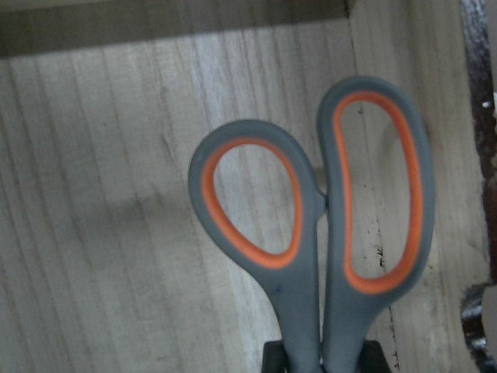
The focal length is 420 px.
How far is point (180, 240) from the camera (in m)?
0.190
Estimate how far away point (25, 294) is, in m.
0.180
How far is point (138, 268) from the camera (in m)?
0.188
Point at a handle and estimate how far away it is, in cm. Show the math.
Position in the image: (356, 297)
Opposite edges: (329, 233), (431, 231)
Span in the image = sqrt((431 - 329)^2 + (233 - 231)^2) = 102 px
True span: about 3.5 cm
Distance from the camera = focal length * true span / span in the image = 420 * 3.5 / 102 = 14.4 cm
